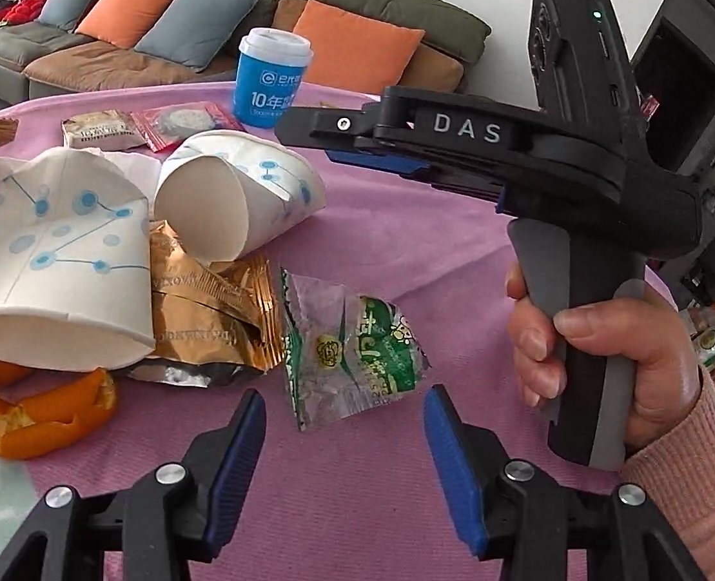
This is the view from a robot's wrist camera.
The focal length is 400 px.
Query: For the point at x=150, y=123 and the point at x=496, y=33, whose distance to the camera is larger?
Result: the point at x=496, y=33
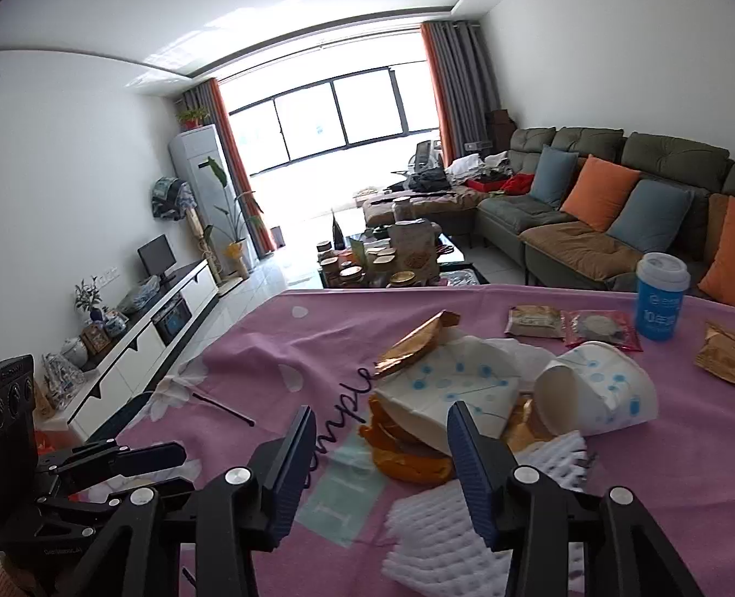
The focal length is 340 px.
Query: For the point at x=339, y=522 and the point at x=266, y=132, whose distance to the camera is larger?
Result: the point at x=266, y=132
